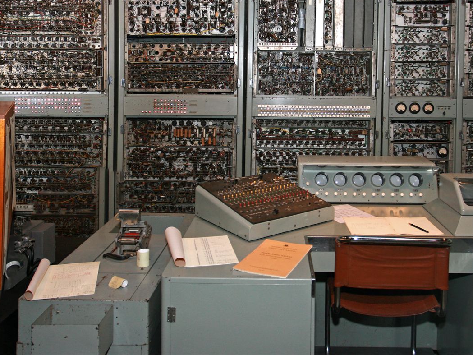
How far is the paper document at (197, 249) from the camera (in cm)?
206.0
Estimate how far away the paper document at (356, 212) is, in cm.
267.4
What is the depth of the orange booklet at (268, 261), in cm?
199.5
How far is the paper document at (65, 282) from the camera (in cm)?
188.6
